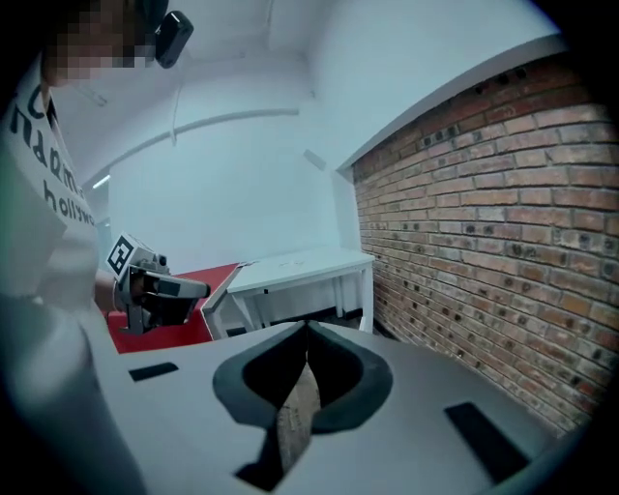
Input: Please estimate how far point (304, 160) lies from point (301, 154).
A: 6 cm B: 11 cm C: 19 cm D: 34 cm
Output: A
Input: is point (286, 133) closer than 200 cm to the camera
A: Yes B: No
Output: A
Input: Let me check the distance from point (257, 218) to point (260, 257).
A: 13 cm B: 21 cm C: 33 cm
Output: C
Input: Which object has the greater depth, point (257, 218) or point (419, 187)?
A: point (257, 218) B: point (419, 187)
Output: A
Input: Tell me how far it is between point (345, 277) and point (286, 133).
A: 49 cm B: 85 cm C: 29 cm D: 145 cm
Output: D
